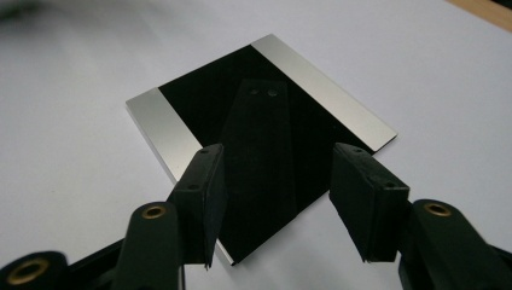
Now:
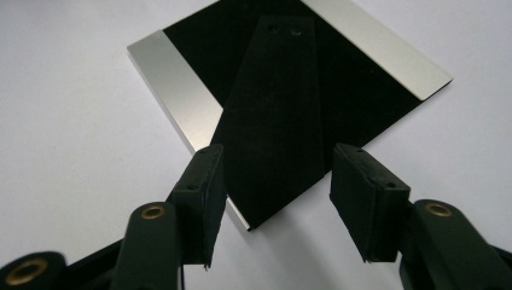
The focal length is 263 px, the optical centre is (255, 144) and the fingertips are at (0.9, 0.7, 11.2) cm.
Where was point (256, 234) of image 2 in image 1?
[239, 268]
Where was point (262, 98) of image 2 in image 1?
[244, 149]
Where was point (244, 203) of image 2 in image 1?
[229, 241]
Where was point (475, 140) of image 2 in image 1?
[417, 185]
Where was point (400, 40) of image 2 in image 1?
[356, 101]
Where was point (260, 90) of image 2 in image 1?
[242, 141]
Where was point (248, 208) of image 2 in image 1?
[232, 245]
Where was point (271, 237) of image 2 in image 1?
[251, 271]
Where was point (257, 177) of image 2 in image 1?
[240, 217]
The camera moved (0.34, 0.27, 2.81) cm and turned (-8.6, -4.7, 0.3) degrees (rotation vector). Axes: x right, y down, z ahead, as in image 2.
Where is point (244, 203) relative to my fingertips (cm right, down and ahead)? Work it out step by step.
In image 1: (229, 241)
Lens distortion: small
Corrected for the turn = (229, 241) rotated by (8.6, 4.7, -0.3) degrees = (252, 198)
Parallax in x = 252 - 244 = 8 px, too small to triangulate
Depth ≈ 13.9 cm
Right of the camera = (x - centre x) * depth / focal length = (244 - 255) * 13.9 / 263 = -0.6 cm
Down from the camera = (y - centre y) * depth / focal length = (203 - 144) * 13.9 / 263 = 3.1 cm
From the fingertips = (right, down, depth) - fingertips = (-0.6, 3.1, 13.9) - (0.9, 0.7, 11.2) = (-1.5, 2.4, 2.7) cm
Would the fingertips close on that exact spot? no
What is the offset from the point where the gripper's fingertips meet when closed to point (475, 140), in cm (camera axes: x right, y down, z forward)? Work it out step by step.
In image 1: (417, 185)
Lens distortion: small
Corrected for the turn = (417, 185) rotated by (8.6, 4.7, -0.3) degrees = (446, 145)
Parallax in x = 446 - 475 = -29 px
Pixels from centre = 446 - 255 = 191 px
Depth = (focal length * move right - pixels from centre * move ahead) / parallax = (263 * 0.34 - 191 * 2.81) / (-29) = (89.42 - 536.71) / (-29) = -447.29 / (-29) = 15.4 cm
Right of the camera = (x - centre x) * depth / focal length = (475 - 255) * 15.4 / 263 = 12.9 cm
Down from the camera = (y - centre y) * depth / focal length = (140 - 144) * 15.4 / 263 = -0.2 cm
From the fingertips = (right, down, depth) - fingertips = (12.9, -0.2, 15.4) - (0.9, 0.7, 11.2) = (12.0, -0.9, 4.2) cm
Would the fingertips close on that exact spot? no
